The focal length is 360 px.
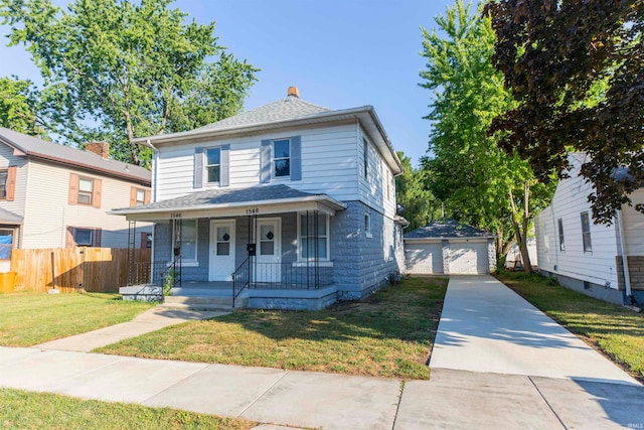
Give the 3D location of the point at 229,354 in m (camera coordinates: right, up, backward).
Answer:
(-1.37, -2.08, -5.32)

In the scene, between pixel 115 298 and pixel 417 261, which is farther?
pixel 417 261

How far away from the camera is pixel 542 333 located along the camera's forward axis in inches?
252

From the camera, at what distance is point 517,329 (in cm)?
677

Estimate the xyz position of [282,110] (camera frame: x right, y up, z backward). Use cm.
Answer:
(-138, 363, -1239)

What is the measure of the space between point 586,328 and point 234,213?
8212 millimetres

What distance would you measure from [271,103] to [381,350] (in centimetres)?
1094

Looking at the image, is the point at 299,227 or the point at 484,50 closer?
the point at 299,227

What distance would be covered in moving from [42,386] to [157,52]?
29.0 meters

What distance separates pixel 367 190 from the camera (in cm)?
1149

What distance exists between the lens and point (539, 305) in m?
9.34

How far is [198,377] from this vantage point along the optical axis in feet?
14.8

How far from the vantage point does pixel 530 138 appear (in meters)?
6.20

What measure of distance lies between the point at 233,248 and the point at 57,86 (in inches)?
930

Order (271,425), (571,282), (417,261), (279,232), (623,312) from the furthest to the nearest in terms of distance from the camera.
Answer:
(417,261) > (571,282) > (279,232) > (623,312) > (271,425)

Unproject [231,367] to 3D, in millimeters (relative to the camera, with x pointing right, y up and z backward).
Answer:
(-1227, -2070, -4871)

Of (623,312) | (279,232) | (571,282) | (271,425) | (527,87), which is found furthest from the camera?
(571,282)

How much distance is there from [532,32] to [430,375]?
523cm

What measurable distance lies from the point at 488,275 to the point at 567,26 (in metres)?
16.4

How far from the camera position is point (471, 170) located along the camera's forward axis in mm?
19609

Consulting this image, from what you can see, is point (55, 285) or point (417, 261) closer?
point (55, 285)

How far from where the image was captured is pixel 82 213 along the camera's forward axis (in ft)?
56.6

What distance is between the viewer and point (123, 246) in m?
19.2
